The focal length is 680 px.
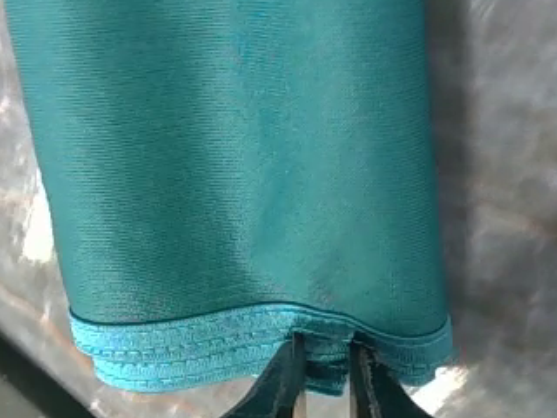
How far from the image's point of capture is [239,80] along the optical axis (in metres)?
0.13

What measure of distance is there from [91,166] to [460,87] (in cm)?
7.2

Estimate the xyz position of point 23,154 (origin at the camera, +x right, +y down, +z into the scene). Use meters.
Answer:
(-0.066, -0.014, 0.184)

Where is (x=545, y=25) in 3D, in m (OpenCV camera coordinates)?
(0.042, -0.029, 0.106)

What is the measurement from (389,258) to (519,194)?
0.03 metres

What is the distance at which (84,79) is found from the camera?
13.4 centimetres

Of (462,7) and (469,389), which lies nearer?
(462,7)

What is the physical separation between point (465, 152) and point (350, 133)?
21mm

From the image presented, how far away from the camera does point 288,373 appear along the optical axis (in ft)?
0.40

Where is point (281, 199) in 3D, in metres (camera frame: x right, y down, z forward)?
(0.001, -0.002, 0.133)

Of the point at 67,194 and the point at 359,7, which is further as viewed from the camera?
the point at 67,194

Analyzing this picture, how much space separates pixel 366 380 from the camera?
116 mm

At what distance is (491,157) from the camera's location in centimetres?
11.8

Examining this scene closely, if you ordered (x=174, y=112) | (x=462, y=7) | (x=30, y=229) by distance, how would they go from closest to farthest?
(x=462, y=7), (x=174, y=112), (x=30, y=229)

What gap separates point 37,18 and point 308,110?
5.5 centimetres

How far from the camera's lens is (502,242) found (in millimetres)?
123

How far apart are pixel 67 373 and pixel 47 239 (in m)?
0.05

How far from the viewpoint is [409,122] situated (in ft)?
0.39

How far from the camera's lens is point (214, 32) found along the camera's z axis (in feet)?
0.42

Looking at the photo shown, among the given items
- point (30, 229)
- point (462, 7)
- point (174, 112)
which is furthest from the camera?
point (30, 229)

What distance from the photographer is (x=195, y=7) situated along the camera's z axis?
0.422ft

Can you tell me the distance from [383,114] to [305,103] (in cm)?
1.5

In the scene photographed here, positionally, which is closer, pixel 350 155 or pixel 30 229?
pixel 350 155
